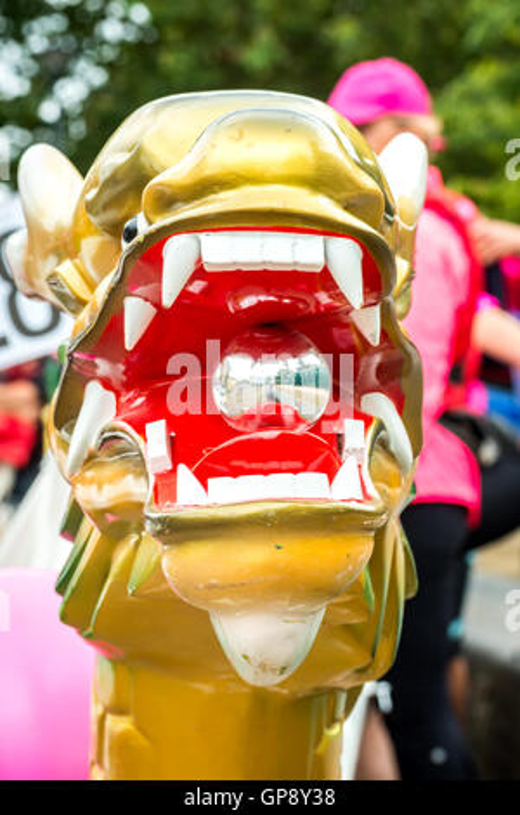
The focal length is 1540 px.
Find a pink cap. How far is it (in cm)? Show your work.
Pixel: (380, 91)
Edges: (330, 96), (427, 89)
Size in the image = sqrt((427 - 330)**2 + (96 - 89)**2) = 97 px
Real size ~ 19.7 cm
Depth = focal length * real size / size in the image = 1540 * 19.7 / 97 = 312.8 cm
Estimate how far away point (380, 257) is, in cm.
155.2
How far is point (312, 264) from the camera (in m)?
1.521
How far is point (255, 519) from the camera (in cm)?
153.4
